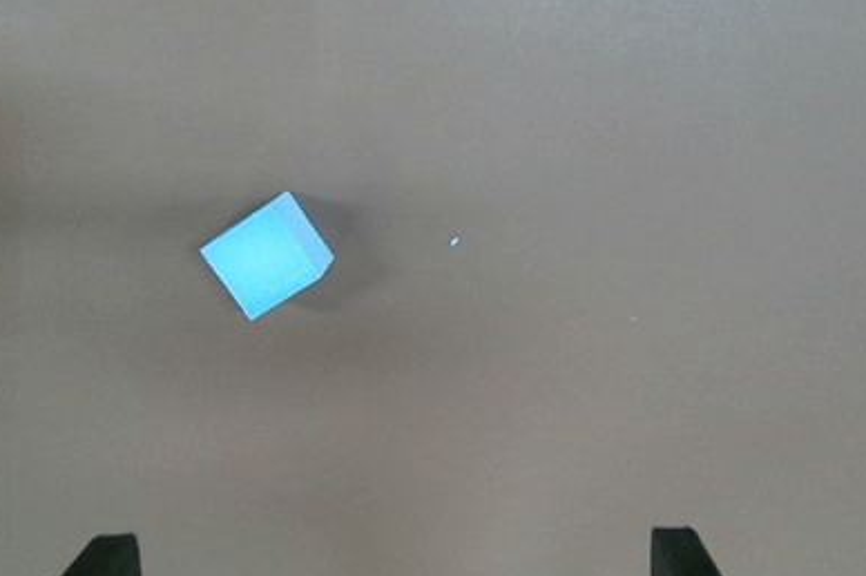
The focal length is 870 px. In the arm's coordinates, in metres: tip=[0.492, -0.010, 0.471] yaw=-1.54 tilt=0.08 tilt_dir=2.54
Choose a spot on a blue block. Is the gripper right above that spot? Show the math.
Blue block: pixel (273, 255)
Where the gripper would land: (461, 197)
Offset right in the image ≈ -0.126 m
Offset up in the image ≈ -0.030 m
Image right, in the arm's axes = (cos(yaw), sin(yaw)) = (cos(-1.54), sin(-1.54)) = (0.031, -1.000)
Image up, in the arm's axes = (-sin(yaw), cos(yaw)) = (1.000, 0.031)
Move = offset right · image right + offset up · image up = -0.126 · (0.031, -1.000) + (-0.030) · (1.000, 0.031) = (-0.034, 0.125) m
Target = tip + move = (0.492, -0.010) + (-0.034, 0.125) = (0.458, 0.115) m
Distance to move = √((-0.034)² + 0.125²) = 0.130 m
Lined up (within 0.02 m)? 0.130 ≥ 0.02, so no
